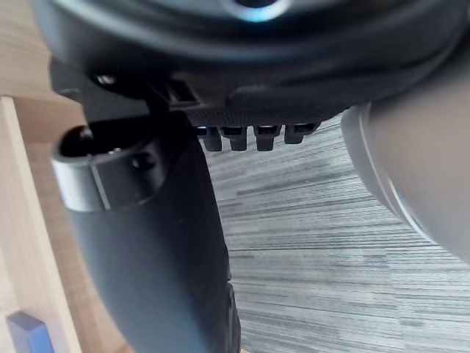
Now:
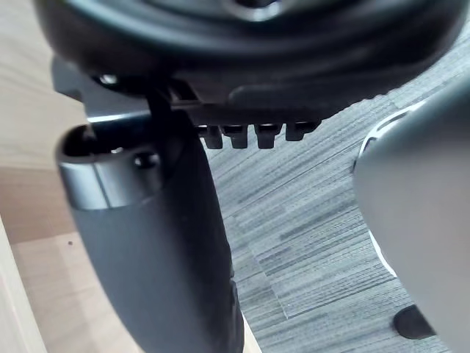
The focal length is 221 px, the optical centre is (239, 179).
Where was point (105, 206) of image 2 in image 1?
moved
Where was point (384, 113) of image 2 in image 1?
hidden
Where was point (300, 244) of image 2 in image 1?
[247, 202]
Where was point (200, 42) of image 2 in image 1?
moved
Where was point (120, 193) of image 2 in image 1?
moved
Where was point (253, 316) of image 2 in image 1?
hidden
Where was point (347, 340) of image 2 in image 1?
[260, 278]
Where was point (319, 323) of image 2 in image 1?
[245, 260]
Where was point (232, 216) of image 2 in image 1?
hidden
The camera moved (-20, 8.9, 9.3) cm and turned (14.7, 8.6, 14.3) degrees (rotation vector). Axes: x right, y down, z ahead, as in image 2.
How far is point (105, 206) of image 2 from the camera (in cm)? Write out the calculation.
In image 1: it moved, so can't triangulate
Estimated depth ≈ 5.0 cm
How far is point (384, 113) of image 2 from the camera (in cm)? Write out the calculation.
In image 1: hidden, so can't triangulate
Estimated depth ≈ 52.0 cm
